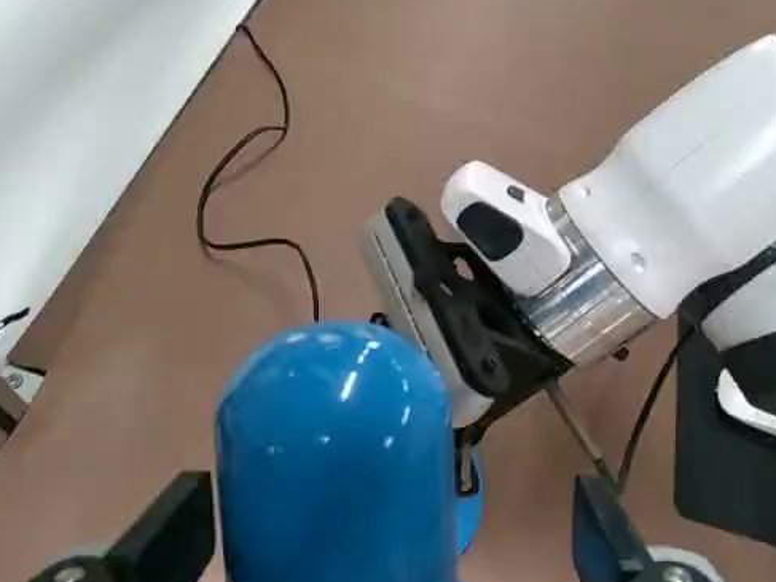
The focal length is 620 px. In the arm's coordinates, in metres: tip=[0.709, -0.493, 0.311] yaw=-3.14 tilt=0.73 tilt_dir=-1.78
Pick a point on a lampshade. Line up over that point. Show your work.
Lampshade: at (335, 442)
Spot straight below the gripper: (397, 483)
Offset right in the picture ~ -0.017 m
Offset up in the picture ~ -0.005 m (measured in the arm's xy plane; from this camera angle, the point appears above the landing spot)
Picture right, in the arm's axes = (cos(yaw), sin(yaw)) = (cos(-3.14), sin(-3.14)) = (-1.000, -0.002)
Picture up, in the arm's axes = (-sin(yaw), cos(yaw)) = (0.002, -1.000)
Move = offset right * picture right + offset up * picture up = -0.017 * (-1.000, -0.002) + (-0.005) * (0.002, -1.000) = (0.017, 0.005) m
Goal = tip + move = (0.709, -0.493) + (0.017, 0.005) = (0.726, -0.488) m
Length of the move = sqrt(0.017**2 + 0.005**2) = 0.018 m
Lined up to begin with (within 0.02 m)? 0.018 < 0.02, so yes
